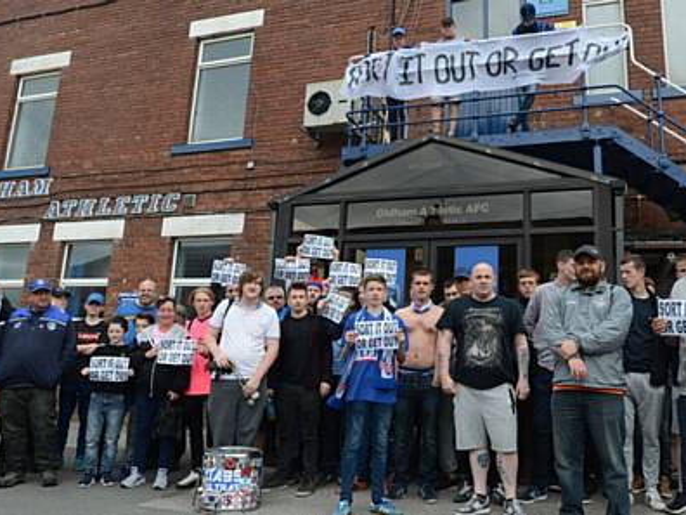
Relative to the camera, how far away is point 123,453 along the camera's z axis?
727cm

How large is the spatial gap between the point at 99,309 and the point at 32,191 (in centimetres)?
546

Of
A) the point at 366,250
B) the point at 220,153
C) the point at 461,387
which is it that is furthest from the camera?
the point at 220,153

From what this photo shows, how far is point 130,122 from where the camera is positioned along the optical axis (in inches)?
429

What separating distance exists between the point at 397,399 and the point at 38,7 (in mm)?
11177

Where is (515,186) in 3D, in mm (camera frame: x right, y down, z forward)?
(1791, -738, 6194)

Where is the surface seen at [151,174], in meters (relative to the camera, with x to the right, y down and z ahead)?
(-3.05, -1.35, 10.43)

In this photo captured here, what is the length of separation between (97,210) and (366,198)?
563cm

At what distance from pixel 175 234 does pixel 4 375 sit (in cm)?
425

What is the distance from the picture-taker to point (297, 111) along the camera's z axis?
971 centimetres

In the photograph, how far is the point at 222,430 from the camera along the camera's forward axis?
5.20 metres

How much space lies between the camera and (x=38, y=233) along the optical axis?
11.0m

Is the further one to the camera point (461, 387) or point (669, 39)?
point (669, 39)

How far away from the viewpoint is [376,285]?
4849 mm

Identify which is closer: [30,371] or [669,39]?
[30,371]

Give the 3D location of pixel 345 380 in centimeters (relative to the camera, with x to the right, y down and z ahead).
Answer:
(3, 95, 477)

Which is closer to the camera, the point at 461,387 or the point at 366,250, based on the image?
the point at 461,387

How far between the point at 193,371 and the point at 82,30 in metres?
8.61

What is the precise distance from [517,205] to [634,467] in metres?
2.74

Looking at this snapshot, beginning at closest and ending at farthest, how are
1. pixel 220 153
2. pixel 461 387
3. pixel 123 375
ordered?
pixel 461 387, pixel 123 375, pixel 220 153

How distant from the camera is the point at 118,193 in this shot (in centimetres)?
1061

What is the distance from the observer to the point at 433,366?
5.03 meters

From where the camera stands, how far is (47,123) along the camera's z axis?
468 inches
